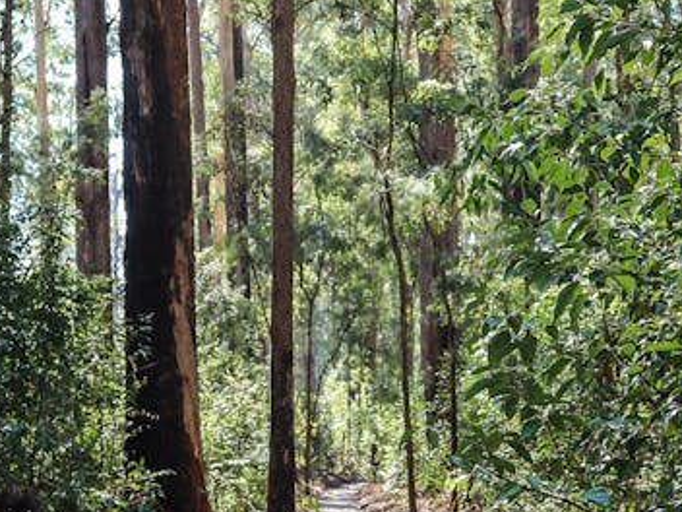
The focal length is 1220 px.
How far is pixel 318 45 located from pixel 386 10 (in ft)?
29.8

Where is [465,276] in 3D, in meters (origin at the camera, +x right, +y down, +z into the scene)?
(2.08, 0.35, 20.79)

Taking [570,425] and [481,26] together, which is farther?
[481,26]

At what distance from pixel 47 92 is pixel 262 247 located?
12325 mm

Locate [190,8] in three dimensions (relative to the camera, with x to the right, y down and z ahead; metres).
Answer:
(-3.55, -5.83, 28.72)

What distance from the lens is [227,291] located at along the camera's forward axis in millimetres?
24461

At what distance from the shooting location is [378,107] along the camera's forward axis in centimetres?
1770

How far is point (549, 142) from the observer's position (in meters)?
3.81

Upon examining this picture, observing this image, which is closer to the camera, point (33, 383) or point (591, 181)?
point (591, 181)

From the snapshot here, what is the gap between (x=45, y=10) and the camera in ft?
114

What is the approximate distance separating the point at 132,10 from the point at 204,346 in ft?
29.1

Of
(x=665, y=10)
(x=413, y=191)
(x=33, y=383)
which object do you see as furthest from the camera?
(x=413, y=191)

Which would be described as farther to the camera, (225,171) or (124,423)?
(225,171)

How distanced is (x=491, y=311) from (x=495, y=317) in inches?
17.7

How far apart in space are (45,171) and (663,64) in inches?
422

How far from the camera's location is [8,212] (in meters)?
9.31

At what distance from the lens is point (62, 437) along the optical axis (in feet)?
27.4

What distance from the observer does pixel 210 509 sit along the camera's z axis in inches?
474

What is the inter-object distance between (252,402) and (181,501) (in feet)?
20.0

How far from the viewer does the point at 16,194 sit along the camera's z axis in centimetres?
1042

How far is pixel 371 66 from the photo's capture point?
1683cm

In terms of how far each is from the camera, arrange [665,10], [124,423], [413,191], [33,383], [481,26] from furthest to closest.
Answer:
[481,26]
[413,191]
[124,423]
[33,383]
[665,10]

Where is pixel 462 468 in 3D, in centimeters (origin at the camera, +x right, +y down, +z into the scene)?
(40, 71, 410)
